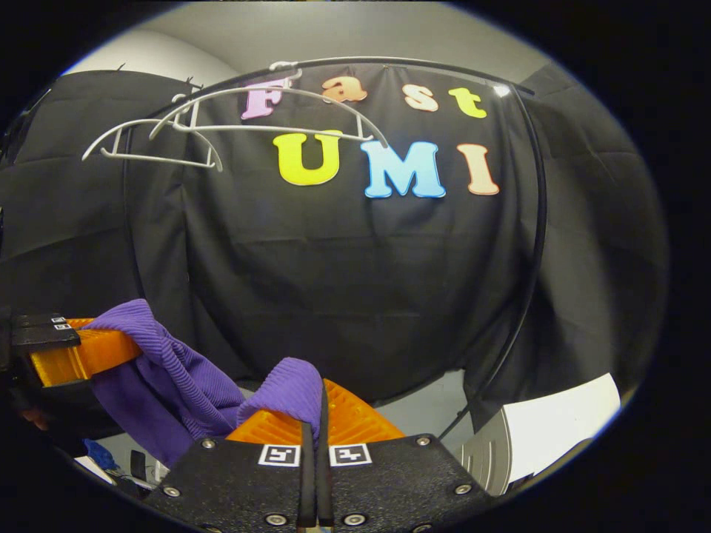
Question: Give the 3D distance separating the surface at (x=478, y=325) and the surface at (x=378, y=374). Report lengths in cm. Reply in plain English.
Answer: The surface at (x=378, y=374) lies at a distance from the surface at (x=478, y=325) of about 57.9 centimetres.

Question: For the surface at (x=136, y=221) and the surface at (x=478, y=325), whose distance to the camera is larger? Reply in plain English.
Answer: Between the surface at (x=136, y=221) and the surface at (x=478, y=325), the greater distance from the camera belongs to the surface at (x=478, y=325).

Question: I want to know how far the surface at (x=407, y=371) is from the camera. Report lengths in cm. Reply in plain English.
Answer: Looking through the camera, the surface at (x=407, y=371) is about 110.4 centimetres away.

